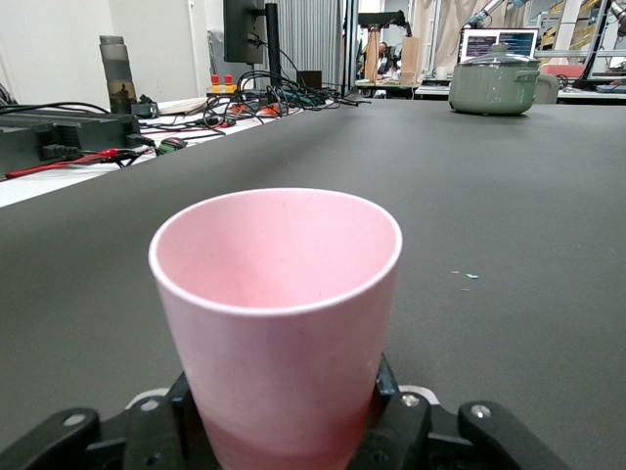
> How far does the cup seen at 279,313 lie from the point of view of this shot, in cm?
The camera is 8.0cm from the cup seen at 279,313.
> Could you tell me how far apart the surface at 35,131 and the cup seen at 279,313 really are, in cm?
That's roughly 59.1cm.
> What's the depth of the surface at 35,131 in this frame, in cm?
Approximately 51.0cm.
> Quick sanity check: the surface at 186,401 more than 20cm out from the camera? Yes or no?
no
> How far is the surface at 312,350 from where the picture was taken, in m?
0.087m, roughly.
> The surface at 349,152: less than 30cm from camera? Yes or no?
no
